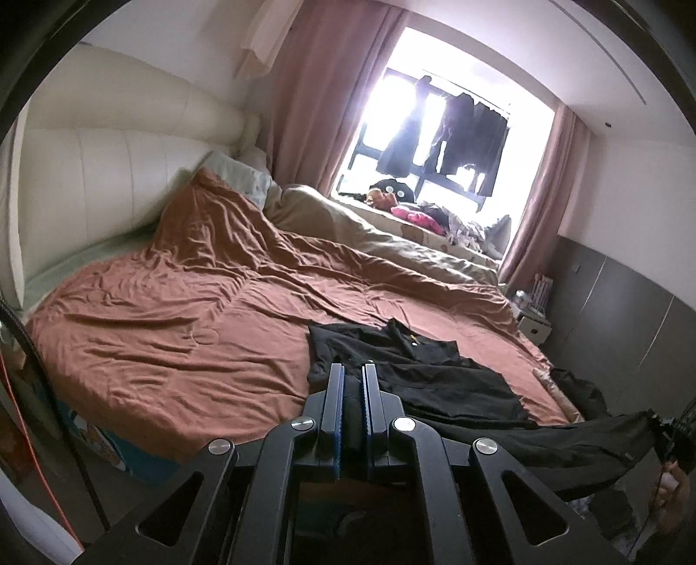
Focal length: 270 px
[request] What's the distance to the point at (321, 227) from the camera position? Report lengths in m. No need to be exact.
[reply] Around 1.26 m
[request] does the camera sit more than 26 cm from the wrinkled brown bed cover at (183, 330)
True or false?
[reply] True
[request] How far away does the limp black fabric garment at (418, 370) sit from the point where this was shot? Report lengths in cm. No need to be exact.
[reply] Around 58 cm
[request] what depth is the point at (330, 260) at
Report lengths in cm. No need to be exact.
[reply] Around 109 cm
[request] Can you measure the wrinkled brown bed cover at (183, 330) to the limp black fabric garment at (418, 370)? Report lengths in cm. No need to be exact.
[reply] Around 51 cm
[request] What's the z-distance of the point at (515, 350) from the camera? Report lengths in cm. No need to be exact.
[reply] Around 95 cm
